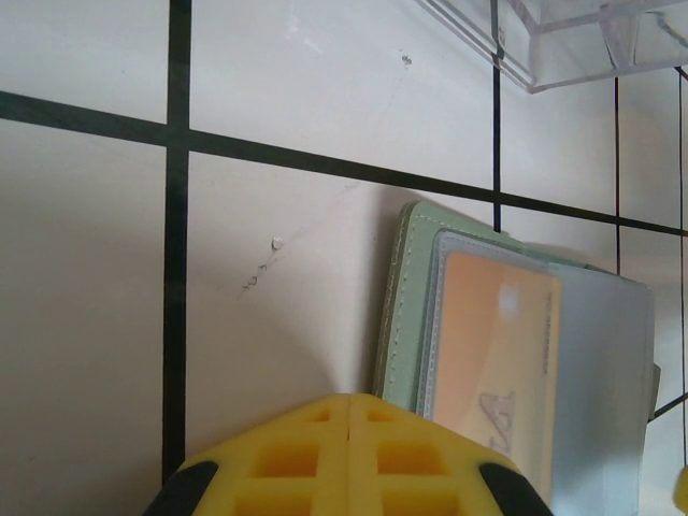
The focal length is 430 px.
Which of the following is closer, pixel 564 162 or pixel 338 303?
pixel 338 303

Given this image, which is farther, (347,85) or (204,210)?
(347,85)

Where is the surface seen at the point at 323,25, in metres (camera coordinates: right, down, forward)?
(-0.004, -0.053, 0.095)

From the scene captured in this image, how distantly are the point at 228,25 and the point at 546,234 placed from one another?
0.127 m

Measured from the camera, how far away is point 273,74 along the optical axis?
87 millimetres

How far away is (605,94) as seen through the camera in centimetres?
19.0

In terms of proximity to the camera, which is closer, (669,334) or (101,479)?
(101,479)

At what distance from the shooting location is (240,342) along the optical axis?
0.270 ft

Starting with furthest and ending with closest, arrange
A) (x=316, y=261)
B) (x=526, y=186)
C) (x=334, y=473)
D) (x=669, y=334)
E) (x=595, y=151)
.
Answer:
(x=669, y=334), (x=595, y=151), (x=526, y=186), (x=316, y=261), (x=334, y=473)

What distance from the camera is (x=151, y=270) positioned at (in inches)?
2.86

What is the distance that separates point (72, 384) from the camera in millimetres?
65

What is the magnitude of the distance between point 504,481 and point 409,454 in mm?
17

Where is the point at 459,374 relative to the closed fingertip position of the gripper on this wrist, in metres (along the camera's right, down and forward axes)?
(0.029, -0.005, 0.015)

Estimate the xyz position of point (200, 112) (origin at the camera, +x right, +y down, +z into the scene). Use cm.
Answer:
(-2.6, -2.7, 7.8)

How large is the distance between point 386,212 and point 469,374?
0.047m

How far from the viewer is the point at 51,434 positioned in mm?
64

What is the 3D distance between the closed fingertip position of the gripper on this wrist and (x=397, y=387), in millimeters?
13

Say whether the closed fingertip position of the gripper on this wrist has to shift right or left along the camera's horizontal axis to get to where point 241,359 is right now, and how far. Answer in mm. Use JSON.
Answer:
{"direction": "left", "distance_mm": 21}

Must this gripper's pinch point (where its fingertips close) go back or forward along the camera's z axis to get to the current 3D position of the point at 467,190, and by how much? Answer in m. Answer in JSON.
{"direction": "forward", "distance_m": 0.033}

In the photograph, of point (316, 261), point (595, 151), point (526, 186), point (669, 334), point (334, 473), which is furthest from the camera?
point (669, 334)

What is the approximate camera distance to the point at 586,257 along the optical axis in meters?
0.176

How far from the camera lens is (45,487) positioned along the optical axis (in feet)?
0.207

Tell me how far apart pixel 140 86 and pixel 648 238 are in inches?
9.77

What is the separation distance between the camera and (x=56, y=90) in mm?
64

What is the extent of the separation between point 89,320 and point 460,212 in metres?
0.097

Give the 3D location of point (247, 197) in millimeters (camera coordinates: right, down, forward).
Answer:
(-19, -12, 84)

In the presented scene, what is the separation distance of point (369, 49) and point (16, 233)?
0.084 metres
